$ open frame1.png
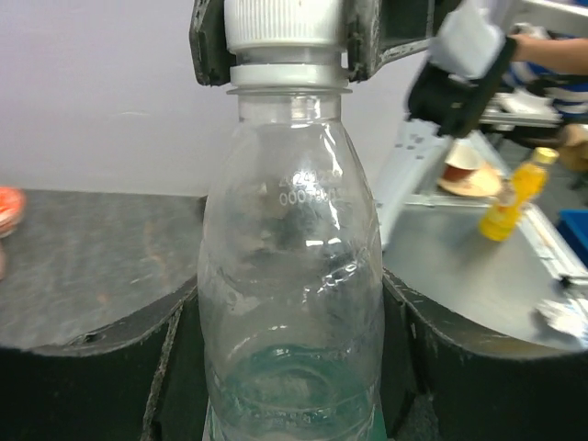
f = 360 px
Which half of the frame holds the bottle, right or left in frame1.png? right
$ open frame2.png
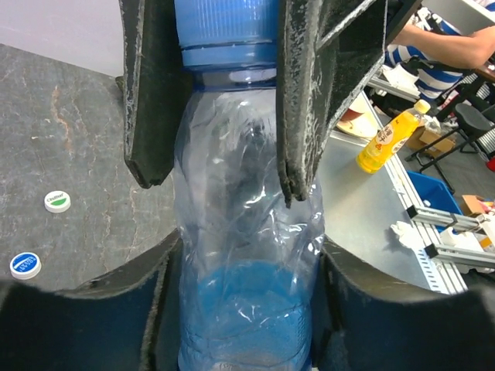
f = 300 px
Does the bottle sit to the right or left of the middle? right
